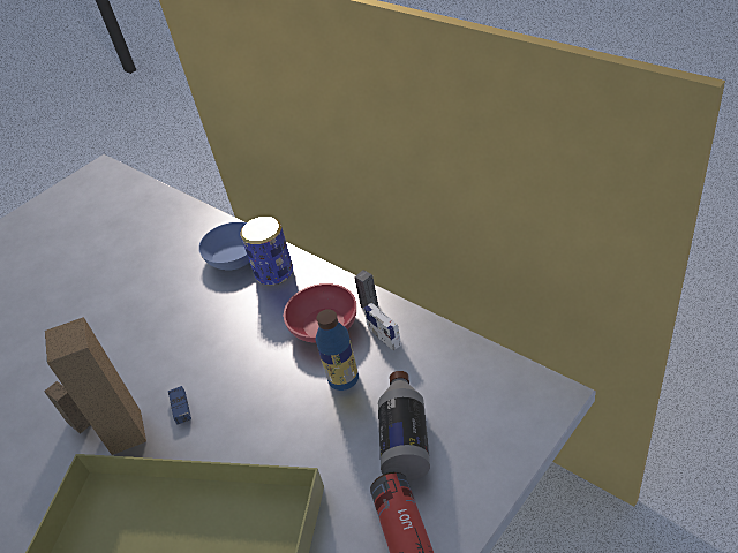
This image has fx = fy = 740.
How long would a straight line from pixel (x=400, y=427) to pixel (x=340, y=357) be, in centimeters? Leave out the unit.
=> 15.8
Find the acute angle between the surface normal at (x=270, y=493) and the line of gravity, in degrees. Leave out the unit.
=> 0
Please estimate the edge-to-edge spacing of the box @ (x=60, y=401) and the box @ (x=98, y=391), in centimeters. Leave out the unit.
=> 2.5
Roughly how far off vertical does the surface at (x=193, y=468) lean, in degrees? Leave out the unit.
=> 1
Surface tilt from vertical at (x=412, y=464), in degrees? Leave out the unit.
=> 0
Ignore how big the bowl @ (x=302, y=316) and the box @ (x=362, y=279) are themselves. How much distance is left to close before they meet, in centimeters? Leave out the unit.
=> 0.8
